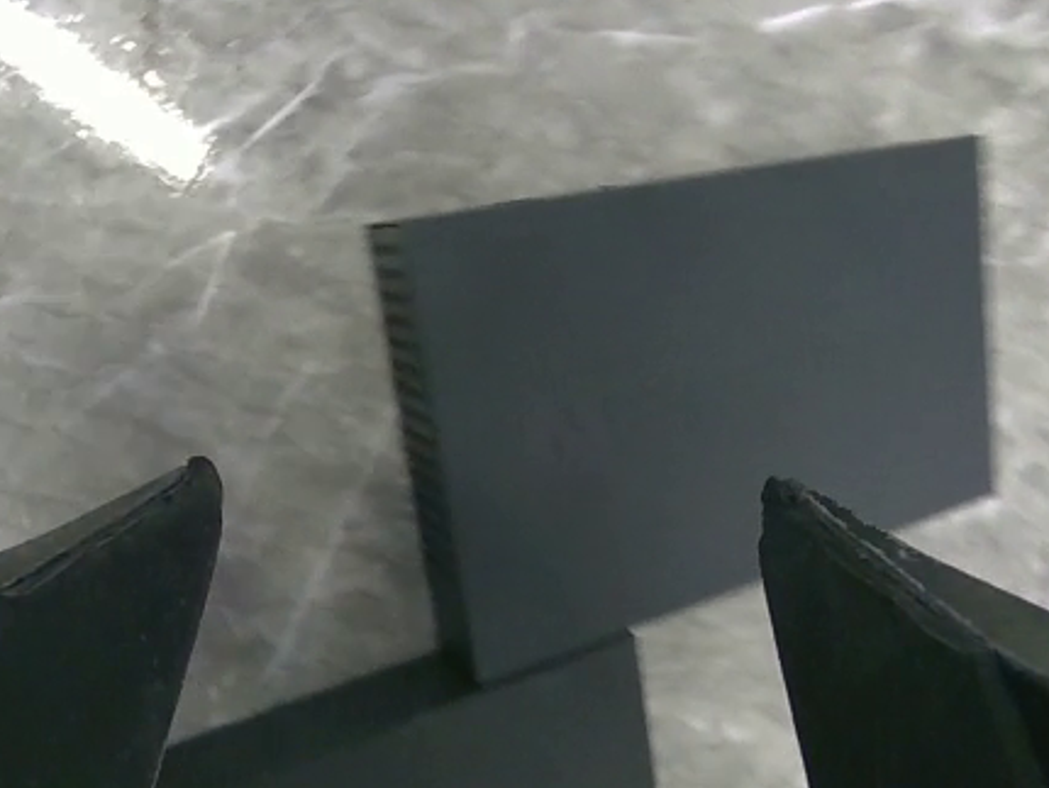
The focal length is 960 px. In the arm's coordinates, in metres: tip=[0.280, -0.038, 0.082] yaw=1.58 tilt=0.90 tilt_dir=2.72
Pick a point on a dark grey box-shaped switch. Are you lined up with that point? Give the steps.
Dark grey box-shaped switch: at (623, 354)
Spot straight below the gripper: (355, 432)
Offset right in the image ≈ 0.051 m
Offset up in the image ≈ 0.018 m
Image right, in the arm's axes = (cos(yaw), sin(yaw)) = (cos(1.58), sin(1.58)) = (-0.009, 1.000)
Image up, in the arm's axes = (-sin(yaw), cos(yaw)) = (-1.000, -0.009)
Move = offset right * image right + offset up * image up = 0.051 * (-0.009, 1.000) + 0.018 * (-1.000, -0.009) = (-0.018, 0.051) m
New position = tip + move = (0.280, -0.038) + (-0.018, 0.051) = (0.262, 0.013) m
Length of the move = sqrt((-0.018)^2 + 0.051^2) = 0.054 m
Lined up (within 0.02 m)? 0.054 >= 0.02, so no
